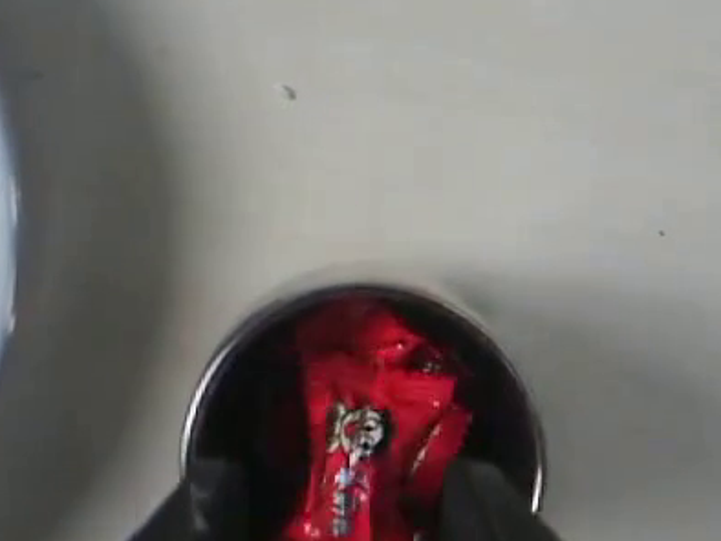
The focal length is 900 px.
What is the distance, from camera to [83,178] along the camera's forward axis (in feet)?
0.785

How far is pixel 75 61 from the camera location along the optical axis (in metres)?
0.239

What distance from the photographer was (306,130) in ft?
0.784

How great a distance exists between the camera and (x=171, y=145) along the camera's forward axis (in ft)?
0.785

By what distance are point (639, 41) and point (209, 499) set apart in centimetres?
18.6

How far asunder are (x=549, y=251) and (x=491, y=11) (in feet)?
0.212

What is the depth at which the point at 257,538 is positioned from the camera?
16.8cm

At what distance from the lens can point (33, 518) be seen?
239 millimetres

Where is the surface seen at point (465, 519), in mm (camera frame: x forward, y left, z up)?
(102, -12, -28)

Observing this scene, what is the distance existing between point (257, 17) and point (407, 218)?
0.217ft

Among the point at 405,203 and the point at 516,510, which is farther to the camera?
the point at 405,203

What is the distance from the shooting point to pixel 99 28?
23.9 cm

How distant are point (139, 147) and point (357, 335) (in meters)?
0.097

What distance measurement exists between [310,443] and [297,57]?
0.113 metres

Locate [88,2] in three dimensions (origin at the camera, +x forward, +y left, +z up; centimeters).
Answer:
(23.9, 7.2, 7.1)

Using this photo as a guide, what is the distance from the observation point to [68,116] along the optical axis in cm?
23.9

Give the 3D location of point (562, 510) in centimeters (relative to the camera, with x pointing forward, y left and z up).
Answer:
(23.9, -5.3, -6.4)

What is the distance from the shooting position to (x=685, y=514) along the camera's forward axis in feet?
0.783

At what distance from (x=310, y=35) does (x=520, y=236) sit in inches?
3.02
